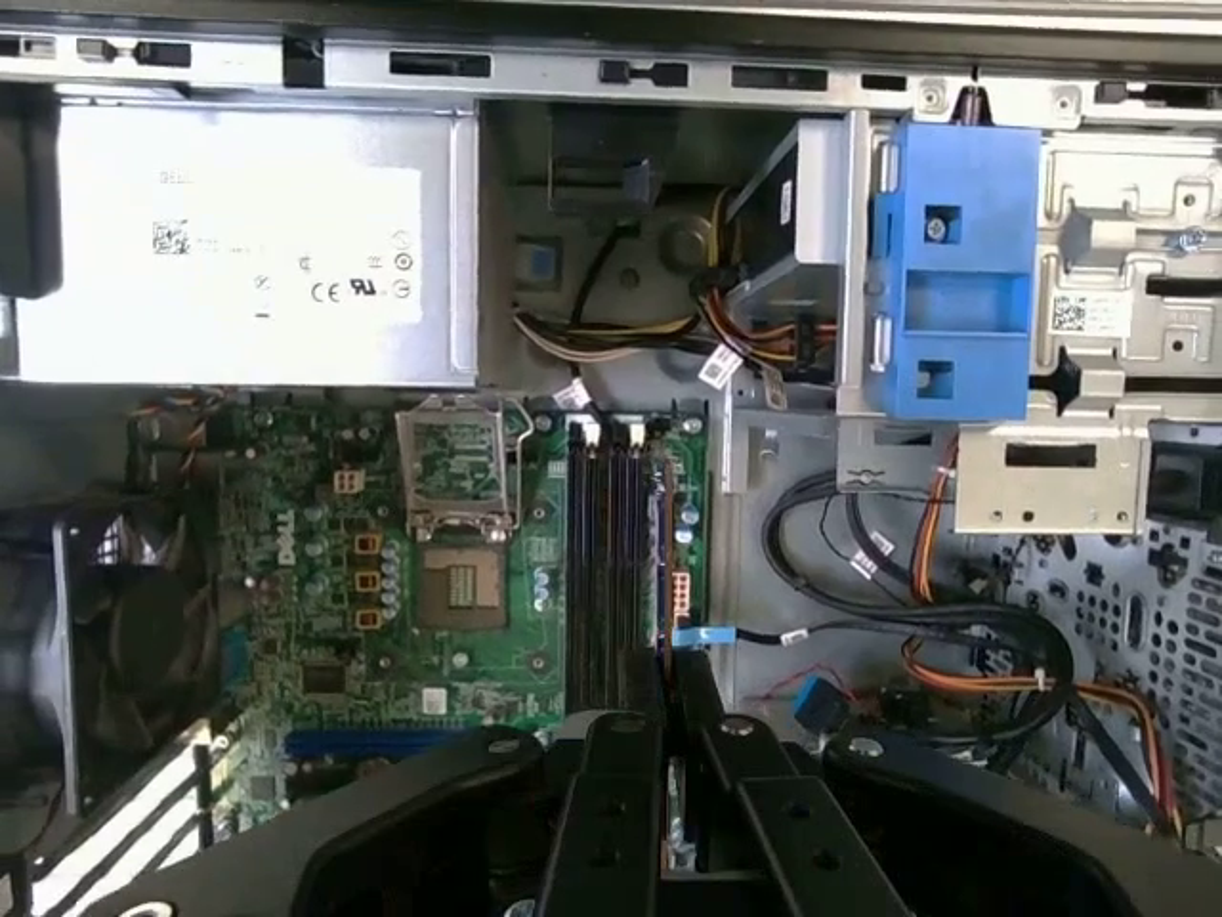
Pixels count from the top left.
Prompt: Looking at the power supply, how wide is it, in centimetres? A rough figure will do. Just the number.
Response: 8

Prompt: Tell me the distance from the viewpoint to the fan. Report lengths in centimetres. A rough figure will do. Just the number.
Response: 24

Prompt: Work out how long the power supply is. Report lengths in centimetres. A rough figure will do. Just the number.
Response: 11

